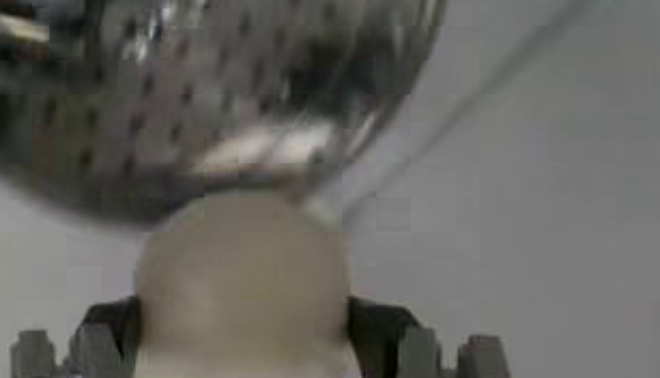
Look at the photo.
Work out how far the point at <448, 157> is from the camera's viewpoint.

approximately 689 millimeters

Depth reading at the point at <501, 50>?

approximately 695 millimeters

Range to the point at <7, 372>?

approximately 510 millimeters

